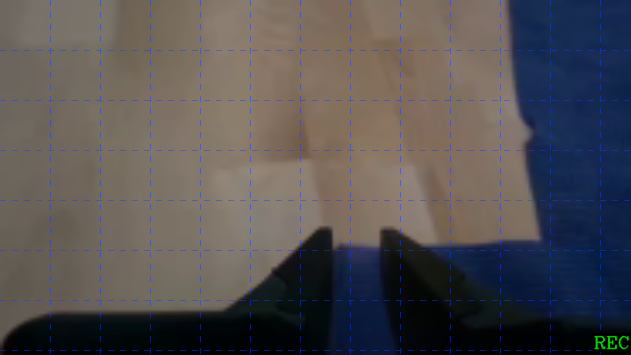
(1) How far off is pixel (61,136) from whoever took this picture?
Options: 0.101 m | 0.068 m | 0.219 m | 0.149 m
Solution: 0.149 m
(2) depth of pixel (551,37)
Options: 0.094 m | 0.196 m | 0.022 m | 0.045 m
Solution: 0.196 m
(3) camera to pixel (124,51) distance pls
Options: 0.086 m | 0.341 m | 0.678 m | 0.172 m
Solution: 0.172 m
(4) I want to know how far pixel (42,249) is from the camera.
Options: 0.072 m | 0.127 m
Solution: 0.127 m
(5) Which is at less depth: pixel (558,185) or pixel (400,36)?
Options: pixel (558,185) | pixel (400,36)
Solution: pixel (558,185)
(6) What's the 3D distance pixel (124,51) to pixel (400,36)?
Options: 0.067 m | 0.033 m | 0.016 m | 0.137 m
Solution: 0.137 m
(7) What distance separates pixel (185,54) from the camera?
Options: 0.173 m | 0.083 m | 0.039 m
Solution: 0.173 m
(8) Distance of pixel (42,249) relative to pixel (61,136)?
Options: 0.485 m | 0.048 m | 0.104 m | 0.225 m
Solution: 0.048 m
